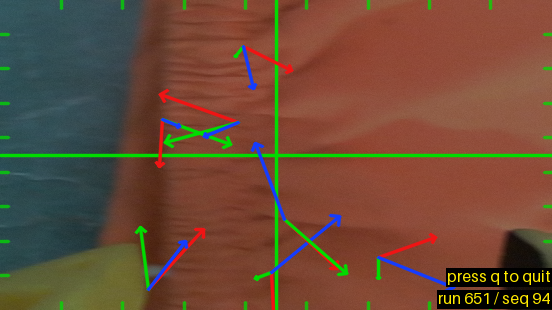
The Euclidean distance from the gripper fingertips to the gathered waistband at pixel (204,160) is 0.087 metres.
